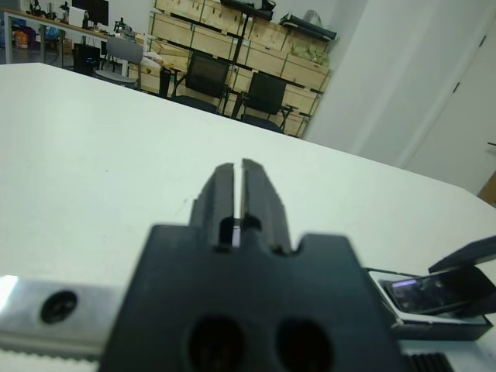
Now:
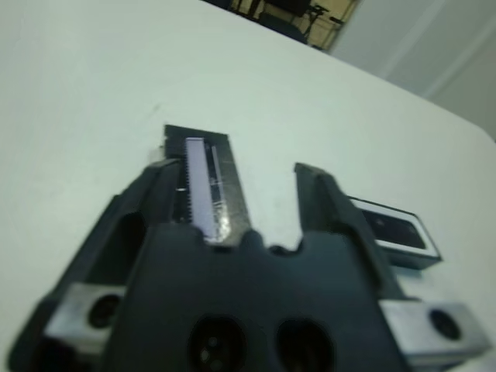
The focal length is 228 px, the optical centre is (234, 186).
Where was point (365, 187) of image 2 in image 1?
[391, 259]
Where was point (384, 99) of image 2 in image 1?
[370, 174]
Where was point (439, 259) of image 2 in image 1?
[487, 324]
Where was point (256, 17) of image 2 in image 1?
[239, 117]
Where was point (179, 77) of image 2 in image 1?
[198, 172]
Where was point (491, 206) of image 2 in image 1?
out of view
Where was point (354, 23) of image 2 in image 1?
[320, 115]
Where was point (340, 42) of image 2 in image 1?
[311, 130]
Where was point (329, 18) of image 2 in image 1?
[299, 113]
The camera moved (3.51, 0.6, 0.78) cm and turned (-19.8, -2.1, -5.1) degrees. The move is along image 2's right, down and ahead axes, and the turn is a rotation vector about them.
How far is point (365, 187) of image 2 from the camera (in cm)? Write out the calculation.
Match in image 1: (391, 259)
Lens distortion: small
Corrected for the turn = (391, 259) rotated by (19.8, 2.1, 5.1) degrees = (391, 192)
Shift in x = 391 - 365 = 26 px
Pixels from centre = 391 - 234 = 157 px
Depth = (focal length × move right - pixels from centre × move ahead) / shift = (228 × 3.51 - 157 × 0.78) / 26 = (800.28 - 122.46) / 26 = 677.82 / 26 = 26.1 cm
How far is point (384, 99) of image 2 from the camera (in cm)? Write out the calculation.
Match in image 1: (370, 174)
Lens distortion: small
Corrected for the turn = (370, 174) rotated by (19.8, 2.1, 5.1) degrees = (397, 103)
Shift in x = 397 - 384 = 13 px
Pixels from centre = 397 - 234 = 163 px
Depth = (focal length × move right - pixels from centre × move ahead) / shift = (228 × 3.51 - 163 × 0.78) / 13 = (800.28 - 127.14) / 13 = 673.14 / 13 = 51.8 cm
